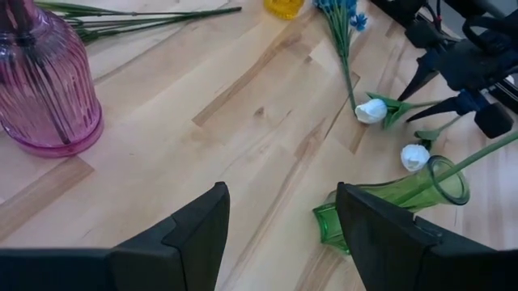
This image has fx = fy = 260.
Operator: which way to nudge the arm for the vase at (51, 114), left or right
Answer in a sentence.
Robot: To bring the tool in line with the vase at (51, 114), nudge it left.
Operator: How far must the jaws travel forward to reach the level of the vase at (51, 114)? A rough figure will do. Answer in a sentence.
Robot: Looking down the gripper's axis, the fingertips are behind the vase at (51, 114) by 7 centimeters.
